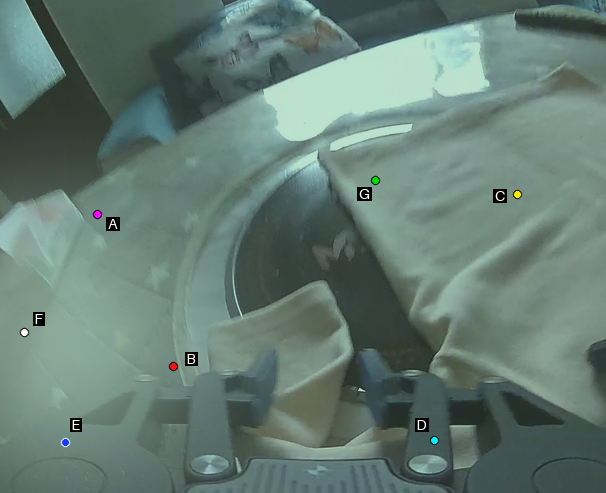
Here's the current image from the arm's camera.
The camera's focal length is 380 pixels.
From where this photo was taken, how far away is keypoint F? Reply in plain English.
The camera is 0.311 m from keypoint F.

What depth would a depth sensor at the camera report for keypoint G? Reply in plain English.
0.271 m, roughly.

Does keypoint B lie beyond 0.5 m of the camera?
No.

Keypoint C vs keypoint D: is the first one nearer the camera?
No.

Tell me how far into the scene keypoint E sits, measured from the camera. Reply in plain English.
I'd estimate 0.056 m.

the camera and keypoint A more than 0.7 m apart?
No.

